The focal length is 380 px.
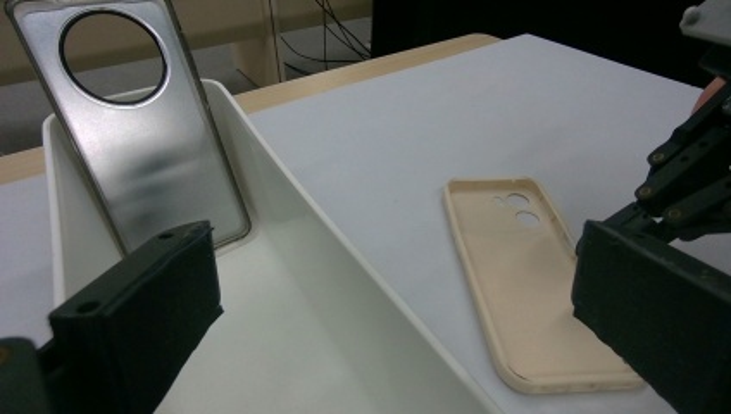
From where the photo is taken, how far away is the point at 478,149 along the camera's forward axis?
368mm

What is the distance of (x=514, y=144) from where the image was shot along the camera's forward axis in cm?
37.6

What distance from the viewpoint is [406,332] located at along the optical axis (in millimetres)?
125

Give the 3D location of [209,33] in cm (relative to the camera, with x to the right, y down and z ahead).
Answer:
(-61.8, -68.9, 147.3)

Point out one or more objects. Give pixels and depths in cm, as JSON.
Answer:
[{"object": "long white tray", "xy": [285, 214], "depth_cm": 19.8}, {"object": "silver phone back plate", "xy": [142, 147], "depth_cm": 22.8}, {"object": "beige phone case", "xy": [526, 276], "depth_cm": 25.2}]

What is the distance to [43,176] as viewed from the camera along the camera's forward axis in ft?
1.07

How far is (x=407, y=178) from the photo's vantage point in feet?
1.09

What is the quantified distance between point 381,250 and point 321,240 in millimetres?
109

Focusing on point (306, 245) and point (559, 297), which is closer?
point (306, 245)

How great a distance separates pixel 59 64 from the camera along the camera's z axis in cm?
20.3

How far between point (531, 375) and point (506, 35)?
1254 mm

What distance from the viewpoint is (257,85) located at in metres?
1.92

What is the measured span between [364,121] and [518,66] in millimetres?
264

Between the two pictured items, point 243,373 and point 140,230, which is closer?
point 243,373

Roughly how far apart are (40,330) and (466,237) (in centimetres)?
27.5

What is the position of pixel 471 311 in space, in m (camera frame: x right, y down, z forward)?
(0.066, 0.065, 0.232)

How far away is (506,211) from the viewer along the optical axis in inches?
11.88
